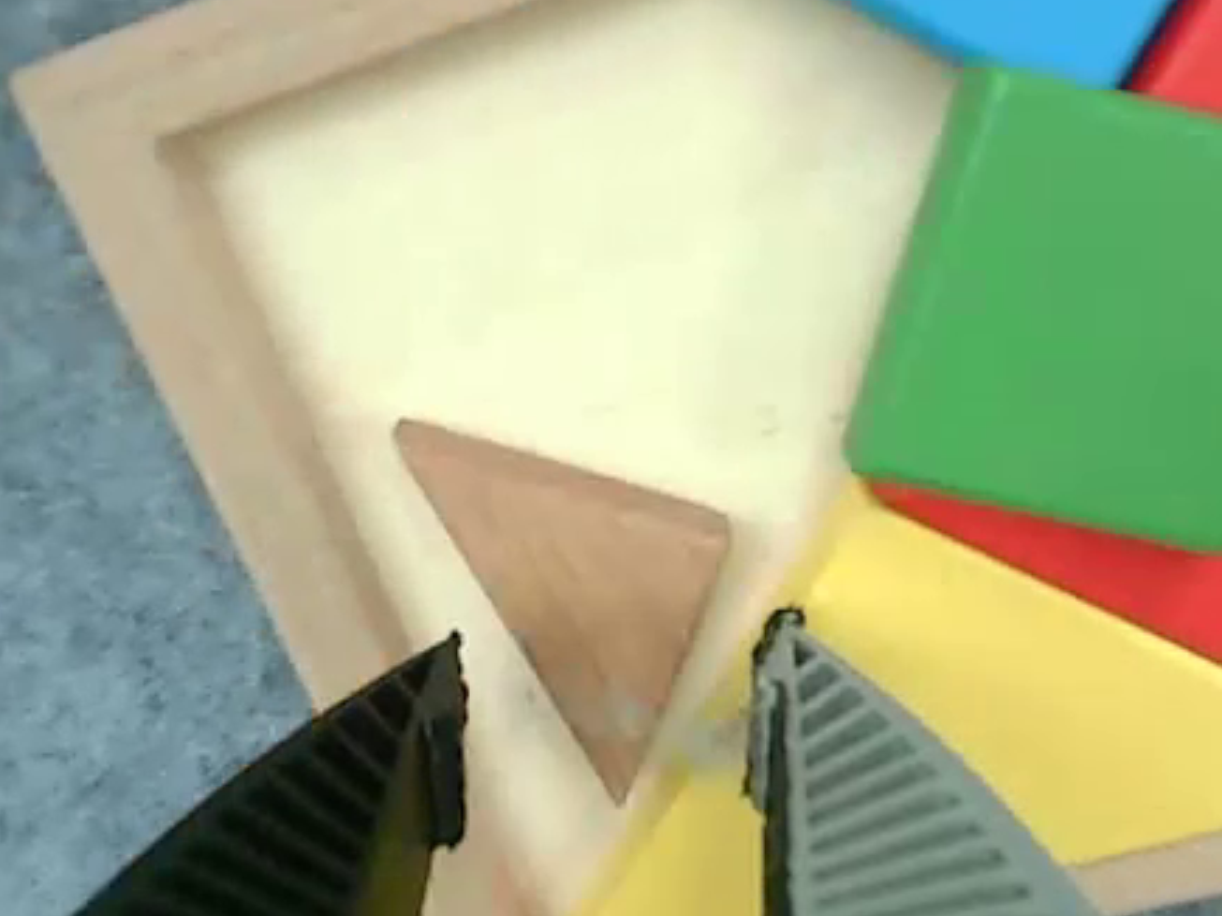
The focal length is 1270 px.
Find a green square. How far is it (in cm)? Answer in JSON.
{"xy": [1127, 299], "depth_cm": 10.8}
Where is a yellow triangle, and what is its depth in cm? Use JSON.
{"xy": [1043, 720], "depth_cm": 13.2}
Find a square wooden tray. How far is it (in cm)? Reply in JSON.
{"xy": [119, 189], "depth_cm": 11.7}
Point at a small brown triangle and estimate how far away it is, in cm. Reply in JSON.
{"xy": [580, 583], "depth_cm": 13.0}
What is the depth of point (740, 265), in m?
0.122
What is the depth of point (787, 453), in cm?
12.9
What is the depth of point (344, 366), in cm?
12.7
